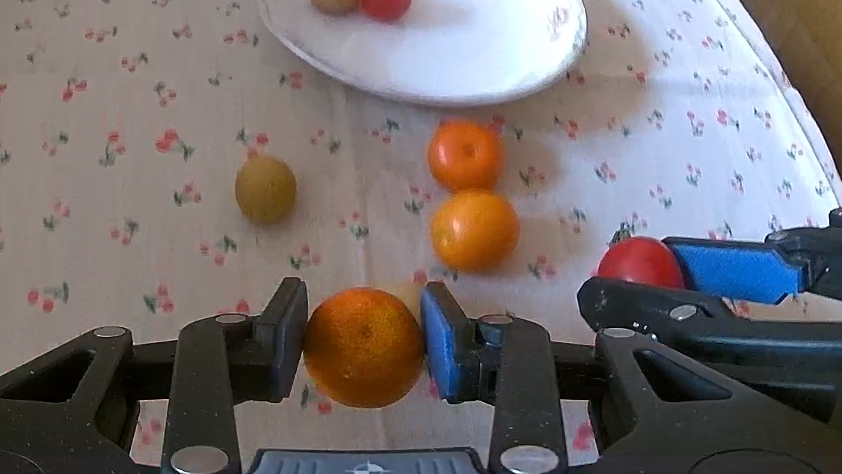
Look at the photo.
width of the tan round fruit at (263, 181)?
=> Around 2.5 centimeters
